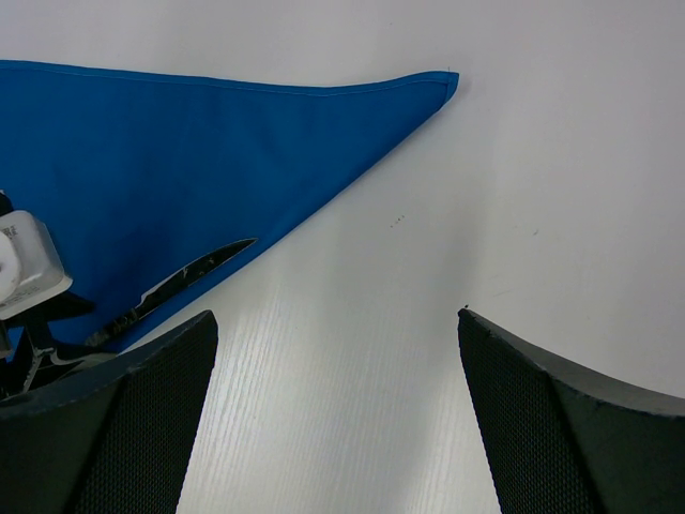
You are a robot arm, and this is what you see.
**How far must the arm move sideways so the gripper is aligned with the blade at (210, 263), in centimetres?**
left by 10.6 centimetres

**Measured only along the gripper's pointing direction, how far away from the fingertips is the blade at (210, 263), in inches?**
5.7 inches

